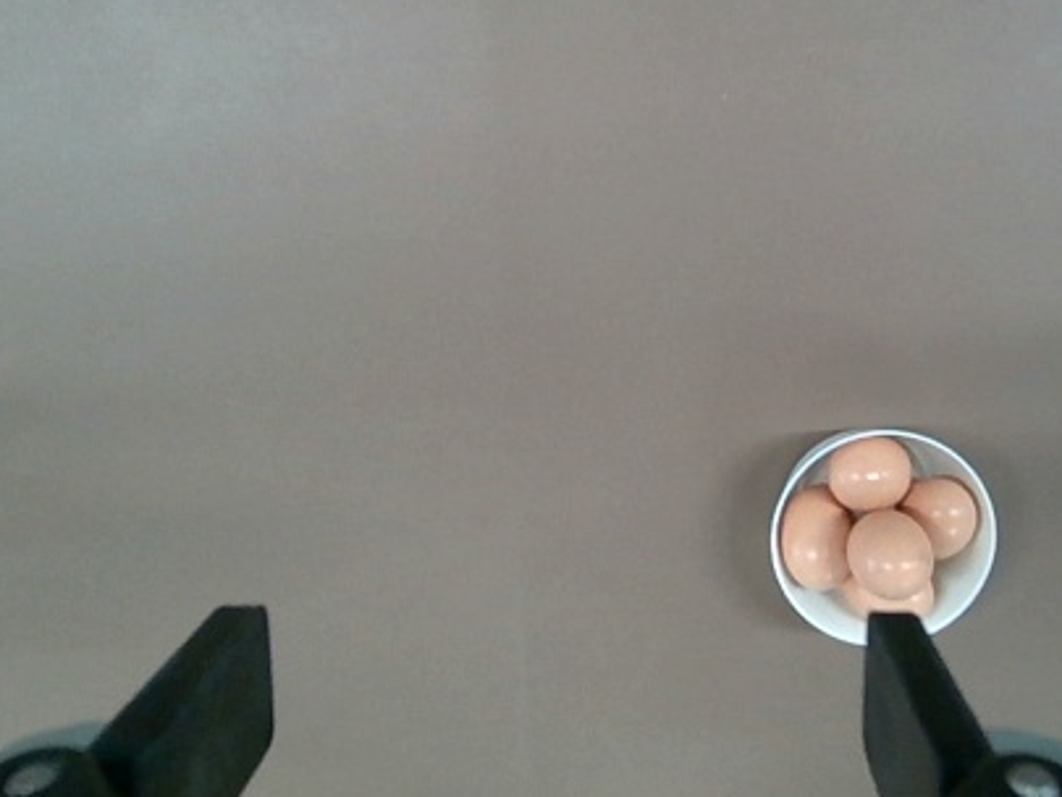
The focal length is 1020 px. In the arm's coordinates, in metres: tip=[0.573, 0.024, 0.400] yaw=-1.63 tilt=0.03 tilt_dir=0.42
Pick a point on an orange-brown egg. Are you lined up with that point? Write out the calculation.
Orange-brown egg: at (814, 520)
Going straight down, the gripper lands at: (626, 306)
Error right in the picture ≈ 0.098 m
Error up in the picture ≈ -0.108 m
Picture right, in the arm's axes = (cos(yaw), sin(yaw)) = (cos(-1.63), sin(-1.63)) = (-0.059, -0.998)
Picture up, in the arm's axes = (-sin(yaw), cos(yaw)) = (0.998, -0.059)
Move = error right × picture right + error up × picture up = 0.098 × (-0.059, -0.998) + (-0.108) × (0.998, -0.059) = (-0.114, -0.091) m
Target = tip + move = (0.573, 0.024) + (-0.114, -0.091) = (0.459, -0.067) m
Length of the move = √((-0.114)² + (-0.091)²) = 0.146 m
Lined up (within 0.02 m)? 0.146 ≥ 0.02, so no
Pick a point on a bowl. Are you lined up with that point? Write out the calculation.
Bowl: at (961, 575)
Going straight down, the gripper lands at: (626, 306)
Error right in the picture ≈ 0.177 m
Error up in the picture ≈ -0.143 m
Picture right, in the arm's axes = (cos(yaw), sin(yaw)) = (cos(-1.63), sin(-1.63)) = (-0.059, -0.998)
Picture up, in the arm's axes = (-sin(yaw), cos(yaw)) = (0.998, -0.059)
Move = error right × picture right + error up × picture up = 0.177 × (-0.059, -0.998) + (-0.143) × (0.998, -0.059) = (-0.153, -0.168) m
Target = tip + move = (0.573, 0.024) + (-0.153, -0.168) = (0.420, -0.144) m
Length of the move = √((-0.153)² + (-0.168)²) = 0.227 m
Lined up (within 0.02 m)? 0.227 ≥ 0.02, so no
